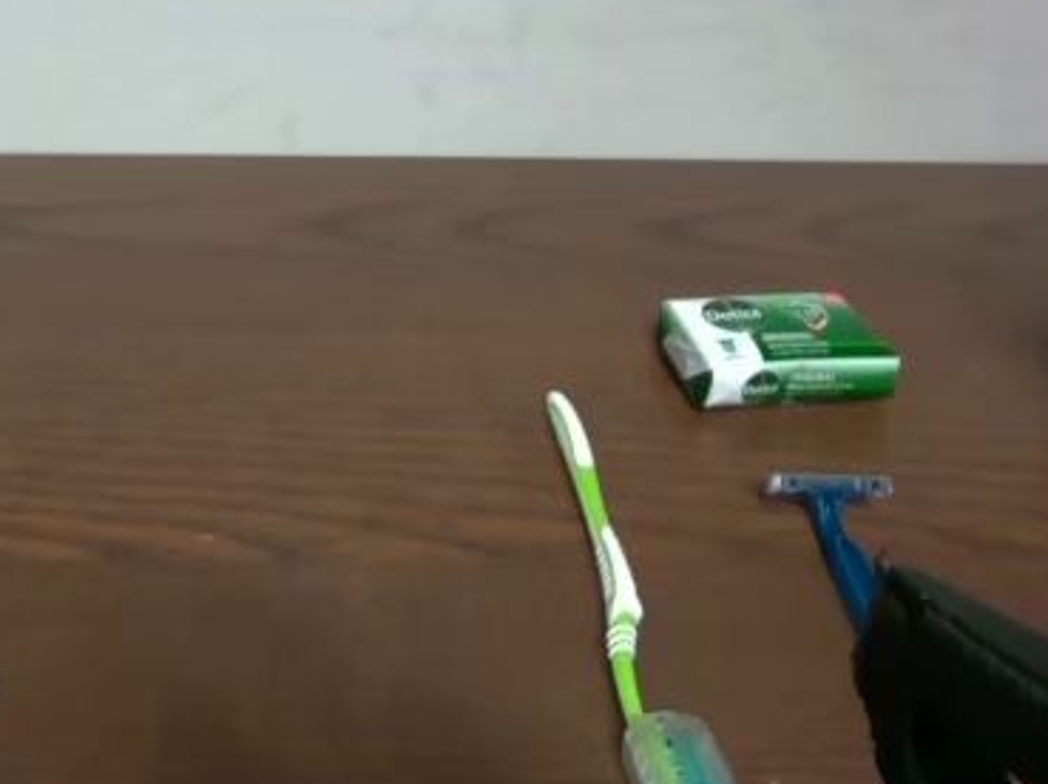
what is distance of the green toothbrush @ [663, 745] to the camera

~248 millimeters

In the real world, how long is the green-and-white Dettol soap packet @ [782, 347]?

~93 millimeters

Length of the straight line joining the green toothbrush @ [663, 745] and the green-and-white Dettol soap packet @ [782, 347]?

~192 millimeters

